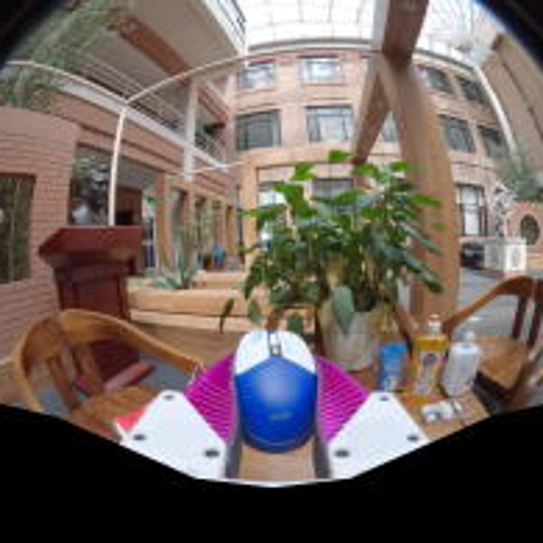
How much farther the spot at (416,316) is than the wooden table at (438,430) from the camera: 120.7 cm.
The depth of the wooden chair at (87,368) is 69.2 cm.
Between the spot at (123,146) and the spot at (413,146), the lens is nearest to the spot at (413,146).
